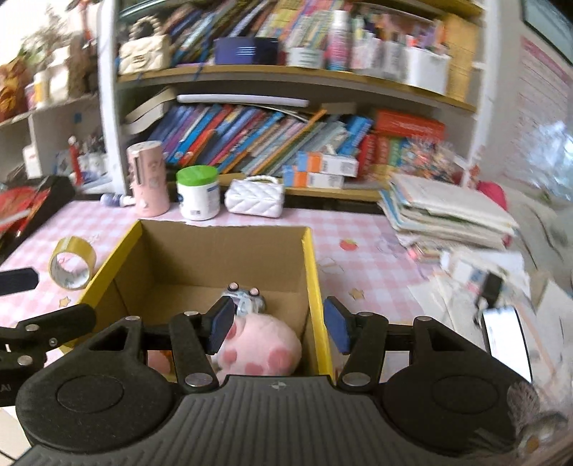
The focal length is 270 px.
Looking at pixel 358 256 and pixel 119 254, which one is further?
pixel 358 256

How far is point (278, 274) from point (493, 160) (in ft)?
3.528

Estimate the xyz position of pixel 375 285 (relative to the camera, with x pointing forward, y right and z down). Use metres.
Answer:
(0.433, 0.168, 0.081)

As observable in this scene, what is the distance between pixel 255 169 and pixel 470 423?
0.694 metres

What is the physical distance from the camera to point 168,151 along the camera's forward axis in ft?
2.176

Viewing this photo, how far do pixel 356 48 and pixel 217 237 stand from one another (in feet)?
1.687

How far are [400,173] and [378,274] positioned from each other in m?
0.336

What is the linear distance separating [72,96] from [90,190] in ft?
1.077

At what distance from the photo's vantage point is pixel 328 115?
0.629 metres

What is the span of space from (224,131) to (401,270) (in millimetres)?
527

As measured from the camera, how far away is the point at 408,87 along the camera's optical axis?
1.602 feet

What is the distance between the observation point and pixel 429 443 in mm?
34

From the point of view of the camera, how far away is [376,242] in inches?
21.46

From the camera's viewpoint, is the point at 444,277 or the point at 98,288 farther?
the point at 444,277

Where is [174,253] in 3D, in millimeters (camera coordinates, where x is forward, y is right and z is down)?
(370, -149, 22)

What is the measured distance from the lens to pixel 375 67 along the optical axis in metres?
0.464

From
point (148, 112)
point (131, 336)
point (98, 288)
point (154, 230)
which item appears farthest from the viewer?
point (148, 112)

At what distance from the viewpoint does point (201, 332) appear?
0.095 metres

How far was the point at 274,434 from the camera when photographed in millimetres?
40

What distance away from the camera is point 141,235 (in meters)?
0.348

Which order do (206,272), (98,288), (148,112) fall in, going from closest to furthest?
(98,288), (206,272), (148,112)

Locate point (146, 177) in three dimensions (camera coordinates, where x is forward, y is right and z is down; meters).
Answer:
(0.529, -0.286, -0.133)

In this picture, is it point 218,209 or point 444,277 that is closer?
point 444,277
